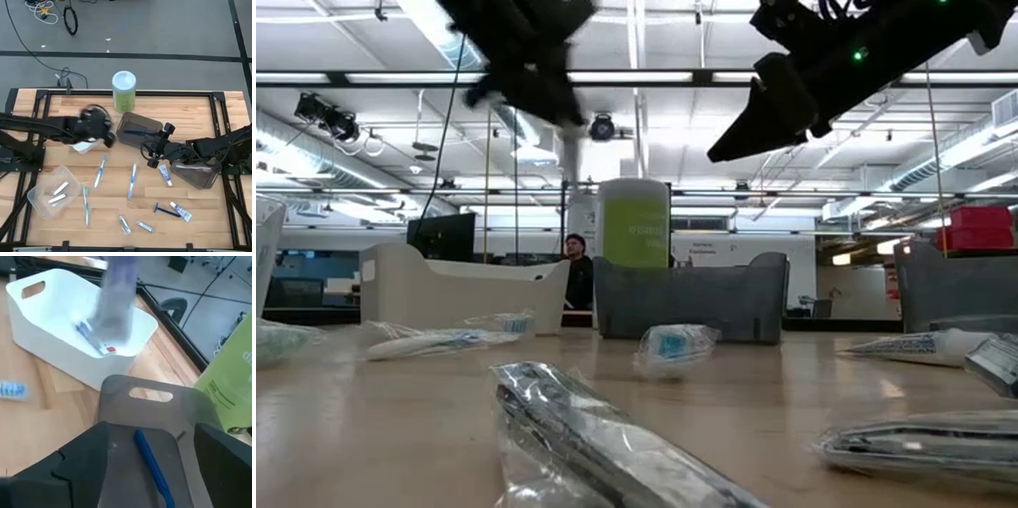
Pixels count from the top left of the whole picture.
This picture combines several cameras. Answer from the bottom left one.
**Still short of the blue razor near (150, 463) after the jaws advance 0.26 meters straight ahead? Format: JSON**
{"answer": false}

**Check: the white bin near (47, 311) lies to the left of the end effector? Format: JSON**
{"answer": true}

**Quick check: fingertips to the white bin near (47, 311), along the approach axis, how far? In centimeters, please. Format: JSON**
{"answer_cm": 33.5}

